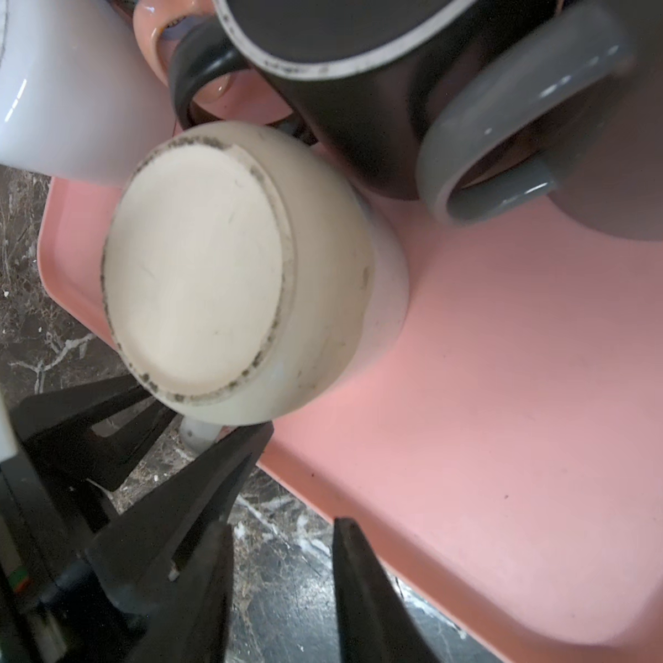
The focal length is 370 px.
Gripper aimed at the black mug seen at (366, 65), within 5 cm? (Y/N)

N

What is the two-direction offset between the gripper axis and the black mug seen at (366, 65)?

right 1.8 cm and up 9.8 cm

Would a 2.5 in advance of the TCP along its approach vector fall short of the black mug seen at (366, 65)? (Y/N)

N

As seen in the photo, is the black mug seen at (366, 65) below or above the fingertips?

above

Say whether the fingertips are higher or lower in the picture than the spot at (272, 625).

higher

